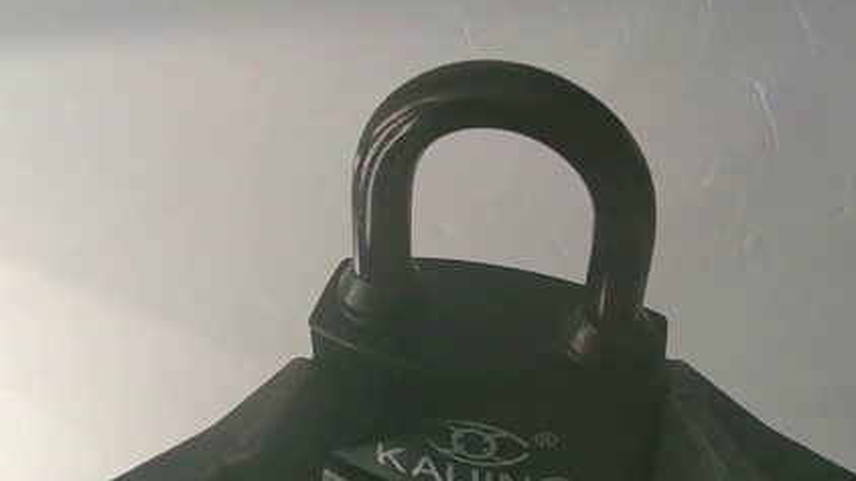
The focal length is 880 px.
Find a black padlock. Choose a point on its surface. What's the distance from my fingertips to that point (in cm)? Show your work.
Where the fingertips would meet: pixel (458, 369), depth ≈ 14.9 cm
Black padlock: pixel (500, 362), depth ≈ 13.1 cm
Ahead = object depth - fingertip depth = 13.1 - 14.9 = -1.8 cm
Right of the fingertips ≈ 0.7 cm
Down from the fingertips ≈ -0.3 cm
Straight-line distance = √(ahead² + right² + down²) = √((-1.8)² + 0.7² + (-0.3)²) = 2.0 cm
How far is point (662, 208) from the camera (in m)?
0.709
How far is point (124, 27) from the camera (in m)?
0.698
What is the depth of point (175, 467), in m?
0.096
